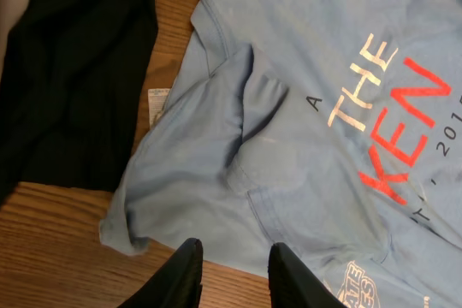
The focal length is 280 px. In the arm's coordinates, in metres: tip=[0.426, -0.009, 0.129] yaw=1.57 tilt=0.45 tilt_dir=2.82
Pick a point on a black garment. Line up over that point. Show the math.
Black garment: pixel (59, 133)
Spot straight below the gripper: (210, 191)
Error right in the image ~ -0.105 m
Error up in the image ~ 0.043 m
Image right, in the arm's axes = (cos(yaw), sin(yaw)) = (cos(1.57), sin(1.57)) = (0.001, 1.000)
Image up, in the arm's axes = (-sin(yaw), cos(yaw)) = (-1.000, 0.001)
Move = error right * image right + error up * image up = -0.105 * (0.001, 1.000) + 0.043 * (-1.000, 0.001) = (-0.043, -0.105) m
Goal = tip + move = (0.426, -0.009) + (-0.043, -0.105) = (0.383, -0.114) m
Length of the move = sqrt((-0.043)**2 + (-0.105)**2) = 0.113 m
Lined up already (within 0.02 m)? 0.113 >= 0.02, so no
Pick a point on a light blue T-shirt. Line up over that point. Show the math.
Light blue T-shirt: pixel (325, 148)
Spot straight below the gripper: (210, 191)
Error right in the image ~ 0.099 m
Error up in the image ~ 0.036 m
Image right, in the arm's axes = (cos(yaw), sin(yaw)) = (cos(1.57), sin(1.57)) = (0.001, 1.000)
Image up, in the arm's axes = (-sin(yaw), cos(yaw)) = (-1.000, 0.001)
Move = error right * image right + error up * image up = 0.099 * (0.001, 1.000) + 0.036 * (-1.000, 0.001) = (-0.036, 0.099) m
Goal = tip + move = (0.426, -0.009) + (-0.036, 0.099) = (0.390, 0.090) m
Length of the move = sqrt((-0.036)**2 + 0.099**2) = 0.105 m
Lined up already (within 0.02 m)? 0.105 >= 0.02, so no
